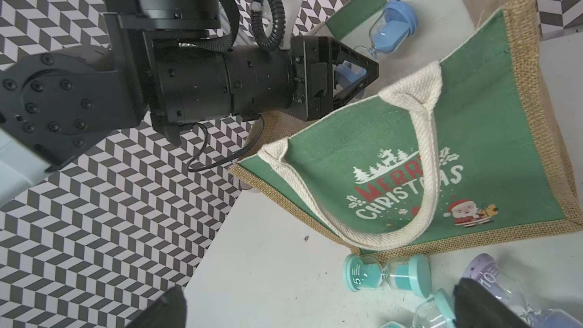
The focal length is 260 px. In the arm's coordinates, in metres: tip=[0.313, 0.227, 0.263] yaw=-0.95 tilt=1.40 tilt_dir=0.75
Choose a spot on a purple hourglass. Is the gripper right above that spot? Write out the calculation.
Purple hourglass: at (558, 327)
Where the gripper would land: below the image
Gap right in the image ~ 0.079 m
Gap up in the image ~ 0.040 m
Image right, in the arm's axes = (cos(yaw), sin(yaw)) = (cos(-0.95), sin(-0.95)) = (0.582, -0.813)
Image up, in the arm's axes = (-sin(yaw), cos(yaw)) = (0.813, 0.582)
Move = gap right * image right + gap up * image up = 0.079 * (0.582, -0.813) + 0.040 * (0.813, 0.582) = (0.078, -0.041) m
Target = tip + move = (0.313, 0.227) + (0.078, -0.041) = (0.391, 0.186) m
Distance to move = sqrt(0.078**2 + (-0.041)**2) = 0.088 m
Lined up (within 0.02 m)? 0.088 >= 0.02, so no
